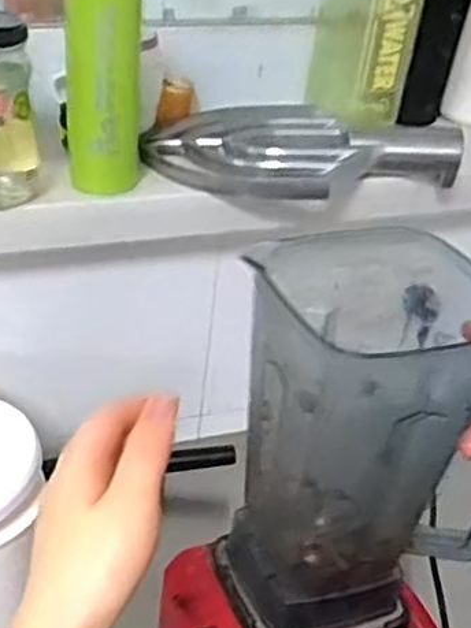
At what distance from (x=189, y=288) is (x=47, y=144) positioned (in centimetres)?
22.6

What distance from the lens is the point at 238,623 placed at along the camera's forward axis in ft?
1.910

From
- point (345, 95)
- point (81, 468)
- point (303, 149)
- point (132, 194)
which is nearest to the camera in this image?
point (81, 468)

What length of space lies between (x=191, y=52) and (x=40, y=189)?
0.313m

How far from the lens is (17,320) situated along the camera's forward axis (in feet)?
3.218

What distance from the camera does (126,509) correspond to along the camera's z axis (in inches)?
13.58

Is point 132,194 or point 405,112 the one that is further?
point 405,112

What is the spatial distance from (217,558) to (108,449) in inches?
11.24

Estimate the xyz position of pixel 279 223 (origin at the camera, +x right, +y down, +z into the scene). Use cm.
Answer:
(4.5, -9.0, 88.7)

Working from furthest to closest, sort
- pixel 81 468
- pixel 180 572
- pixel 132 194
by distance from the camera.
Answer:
pixel 132 194, pixel 180 572, pixel 81 468

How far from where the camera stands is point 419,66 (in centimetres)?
106.8

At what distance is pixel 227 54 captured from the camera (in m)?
1.042

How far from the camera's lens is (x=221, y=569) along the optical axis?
614 millimetres

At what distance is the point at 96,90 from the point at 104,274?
260mm

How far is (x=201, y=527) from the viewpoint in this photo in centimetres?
91.7

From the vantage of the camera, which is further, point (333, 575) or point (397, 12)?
point (397, 12)

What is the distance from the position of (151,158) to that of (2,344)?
0.293 m

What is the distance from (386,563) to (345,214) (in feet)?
1.436

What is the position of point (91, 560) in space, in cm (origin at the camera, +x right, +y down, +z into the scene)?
(-6.3, 10.7, 33.2)

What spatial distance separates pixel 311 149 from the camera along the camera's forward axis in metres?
0.919

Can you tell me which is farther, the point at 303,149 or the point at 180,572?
the point at 303,149

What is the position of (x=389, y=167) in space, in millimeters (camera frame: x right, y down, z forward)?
(157, -144, 892)

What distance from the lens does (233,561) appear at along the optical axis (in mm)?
613
